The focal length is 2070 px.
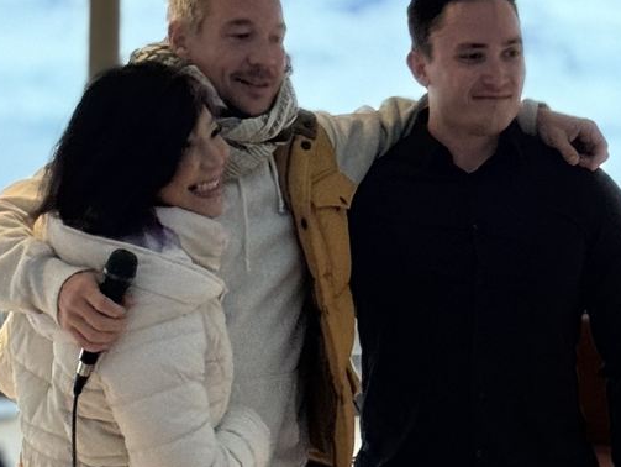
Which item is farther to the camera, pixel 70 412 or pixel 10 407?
pixel 10 407

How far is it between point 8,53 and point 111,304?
5634mm

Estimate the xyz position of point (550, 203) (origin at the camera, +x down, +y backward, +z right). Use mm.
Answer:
(-44, -2973, 345)

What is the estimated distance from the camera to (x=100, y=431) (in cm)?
264

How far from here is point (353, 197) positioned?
3.01 m

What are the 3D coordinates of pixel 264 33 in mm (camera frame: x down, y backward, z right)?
(-274, -2839, -63)

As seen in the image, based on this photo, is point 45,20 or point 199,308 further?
point 45,20

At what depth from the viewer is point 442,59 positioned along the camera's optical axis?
2.94 m

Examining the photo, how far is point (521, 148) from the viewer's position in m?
3.02

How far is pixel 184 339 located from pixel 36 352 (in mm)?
237

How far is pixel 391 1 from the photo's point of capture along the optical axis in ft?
25.9

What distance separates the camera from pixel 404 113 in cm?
318

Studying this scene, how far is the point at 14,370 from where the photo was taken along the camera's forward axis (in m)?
2.75

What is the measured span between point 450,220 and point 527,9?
508 cm

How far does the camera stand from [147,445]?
2.56 meters

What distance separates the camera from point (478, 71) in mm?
2916

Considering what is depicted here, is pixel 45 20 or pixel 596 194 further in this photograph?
pixel 45 20

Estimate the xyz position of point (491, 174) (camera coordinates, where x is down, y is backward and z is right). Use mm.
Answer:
(-85, -3003, 264)

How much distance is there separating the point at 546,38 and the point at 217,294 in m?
5.54

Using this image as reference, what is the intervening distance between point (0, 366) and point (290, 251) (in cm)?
43

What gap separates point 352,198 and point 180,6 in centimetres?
37
